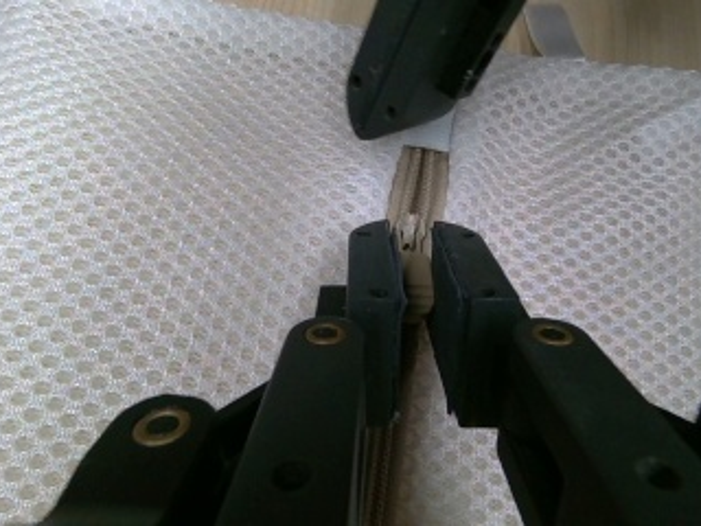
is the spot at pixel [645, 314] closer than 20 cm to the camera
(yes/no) yes
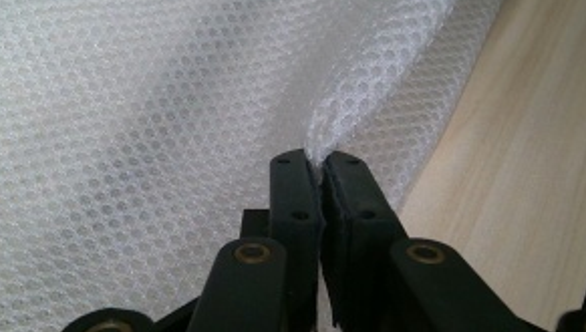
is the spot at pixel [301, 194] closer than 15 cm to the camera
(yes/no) yes
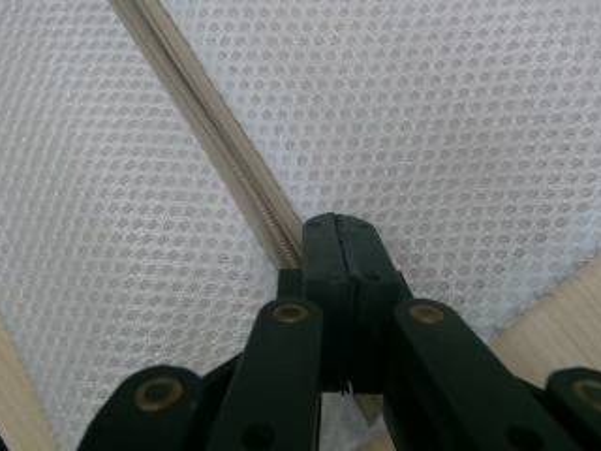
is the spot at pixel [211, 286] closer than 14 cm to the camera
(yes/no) yes
